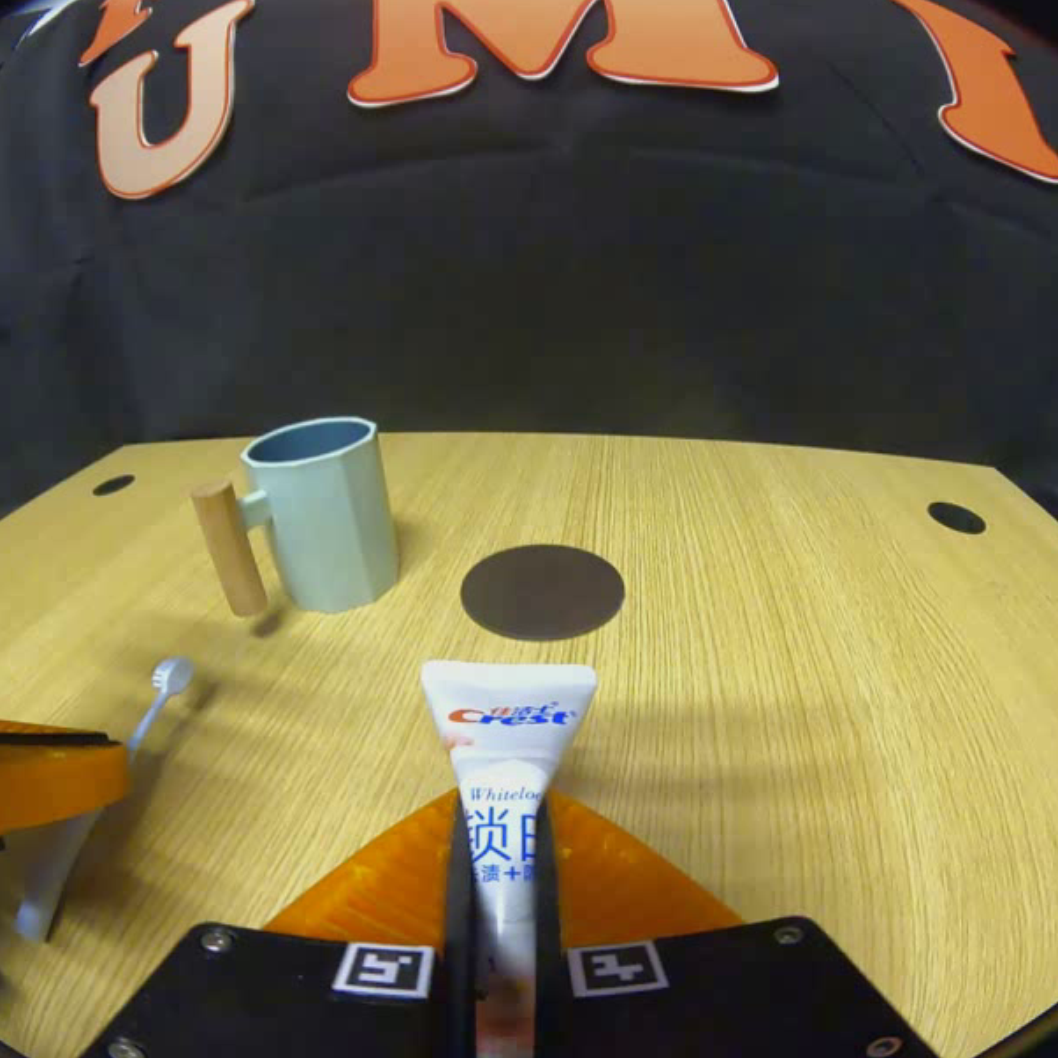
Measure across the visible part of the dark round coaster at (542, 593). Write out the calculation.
Actual size ≈ 8.6 cm
Opposite edges: (461, 594), (624, 594)
Size in pixels = 624 - 461 = 163 px
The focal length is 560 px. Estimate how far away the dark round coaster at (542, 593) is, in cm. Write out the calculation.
Depth = focal length * actual size / size in pixels = 560 * 8.6 / 163 = 29.5 cm
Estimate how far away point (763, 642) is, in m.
0.25
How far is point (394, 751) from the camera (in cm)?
21.0
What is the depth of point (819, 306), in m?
0.36
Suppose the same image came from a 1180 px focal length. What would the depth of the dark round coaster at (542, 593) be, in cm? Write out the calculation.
Depth = focal length * actual size / size in pixels = 1180 * 8.6 / 163 = 62.3 cm
